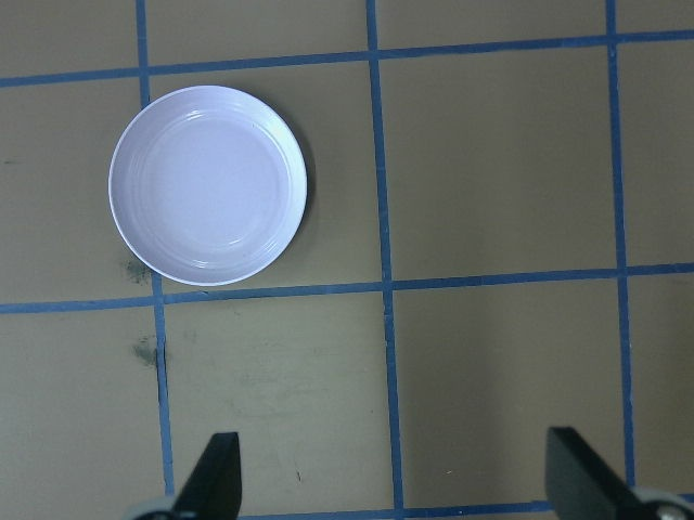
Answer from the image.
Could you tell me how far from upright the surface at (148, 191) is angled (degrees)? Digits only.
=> 75
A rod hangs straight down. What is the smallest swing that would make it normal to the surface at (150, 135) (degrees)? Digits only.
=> 33
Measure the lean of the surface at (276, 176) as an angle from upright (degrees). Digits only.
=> 81
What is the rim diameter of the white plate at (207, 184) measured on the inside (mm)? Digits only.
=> 183
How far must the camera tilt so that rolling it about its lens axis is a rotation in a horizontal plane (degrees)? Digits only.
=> 2
